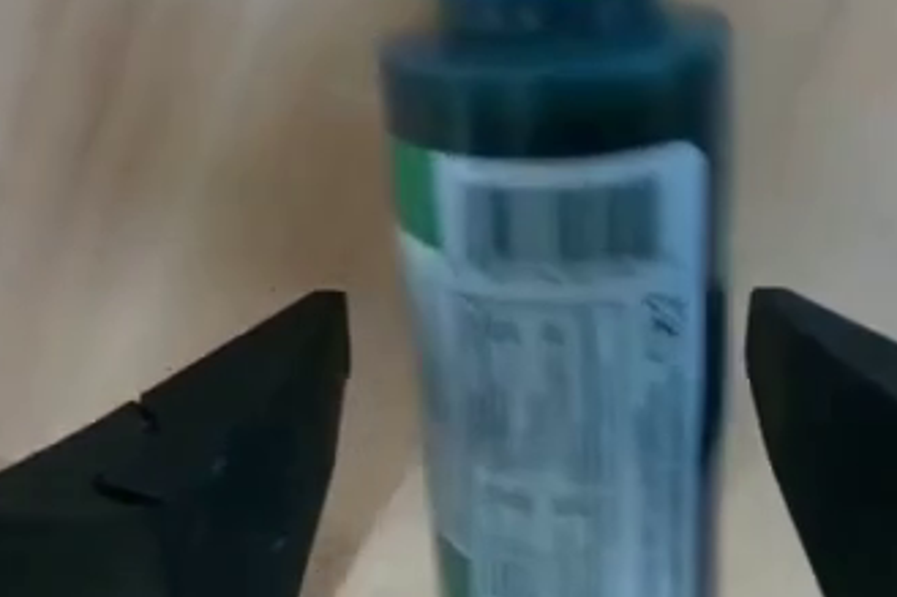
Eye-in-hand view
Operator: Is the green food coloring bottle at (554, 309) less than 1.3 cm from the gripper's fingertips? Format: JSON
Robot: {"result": false}
